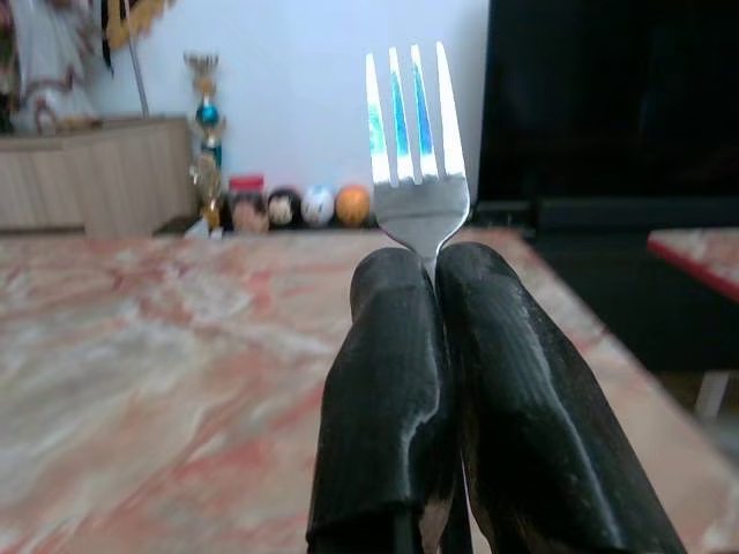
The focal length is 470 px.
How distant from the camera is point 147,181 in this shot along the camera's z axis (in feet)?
3.806

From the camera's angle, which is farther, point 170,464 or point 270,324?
point 270,324

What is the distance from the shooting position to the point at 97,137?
37.65 inches

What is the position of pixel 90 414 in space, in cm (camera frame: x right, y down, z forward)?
(-22.4, 11.2, 36.9)

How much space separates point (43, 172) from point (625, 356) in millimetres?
1014

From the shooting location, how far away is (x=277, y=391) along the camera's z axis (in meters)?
0.393

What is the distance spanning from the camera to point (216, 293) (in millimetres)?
591

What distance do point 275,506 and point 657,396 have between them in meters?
0.310

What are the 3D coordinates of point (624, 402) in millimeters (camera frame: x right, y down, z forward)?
(205, 101, 368)

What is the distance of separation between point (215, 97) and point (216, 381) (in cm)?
125.4

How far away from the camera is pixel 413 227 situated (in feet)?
0.367

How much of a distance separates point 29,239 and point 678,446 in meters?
0.997

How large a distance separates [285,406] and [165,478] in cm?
10.0

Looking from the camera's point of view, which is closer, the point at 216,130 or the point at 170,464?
the point at 170,464

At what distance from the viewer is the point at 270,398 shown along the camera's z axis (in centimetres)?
38.3

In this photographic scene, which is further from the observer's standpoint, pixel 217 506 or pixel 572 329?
pixel 572 329

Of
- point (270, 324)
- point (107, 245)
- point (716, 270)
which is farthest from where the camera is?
point (107, 245)

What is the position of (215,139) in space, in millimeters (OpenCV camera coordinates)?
(-482, -430, 1438)

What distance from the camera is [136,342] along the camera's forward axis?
479mm

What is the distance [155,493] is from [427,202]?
0.283 metres

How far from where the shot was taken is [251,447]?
1.087 feet

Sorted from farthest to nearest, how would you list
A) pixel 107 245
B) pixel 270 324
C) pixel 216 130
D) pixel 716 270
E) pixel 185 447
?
pixel 216 130 > pixel 107 245 > pixel 716 270 > pixel 270 324 > pixel 185 447

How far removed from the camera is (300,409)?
0.370 meters
